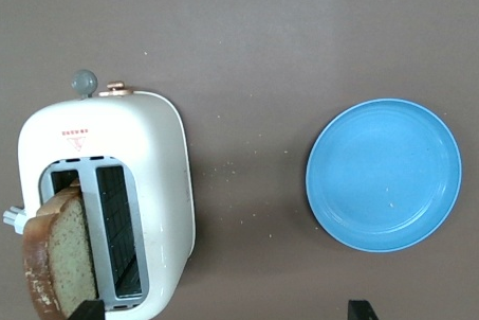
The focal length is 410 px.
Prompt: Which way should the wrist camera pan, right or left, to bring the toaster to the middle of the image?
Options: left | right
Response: left

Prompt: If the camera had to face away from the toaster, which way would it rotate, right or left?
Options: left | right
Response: right

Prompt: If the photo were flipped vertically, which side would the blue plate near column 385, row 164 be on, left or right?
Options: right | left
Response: right

